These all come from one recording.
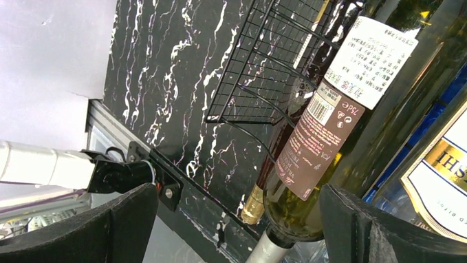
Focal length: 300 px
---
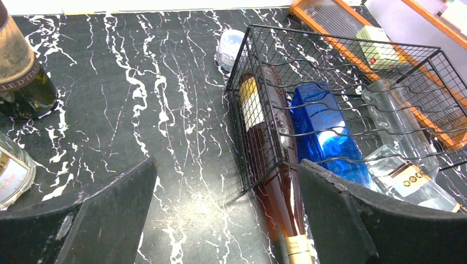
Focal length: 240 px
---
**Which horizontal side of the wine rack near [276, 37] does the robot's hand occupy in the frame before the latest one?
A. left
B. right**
A.

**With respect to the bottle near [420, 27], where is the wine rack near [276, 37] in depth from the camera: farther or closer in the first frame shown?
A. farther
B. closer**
A.

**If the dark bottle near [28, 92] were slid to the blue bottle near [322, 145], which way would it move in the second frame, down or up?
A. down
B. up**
A.

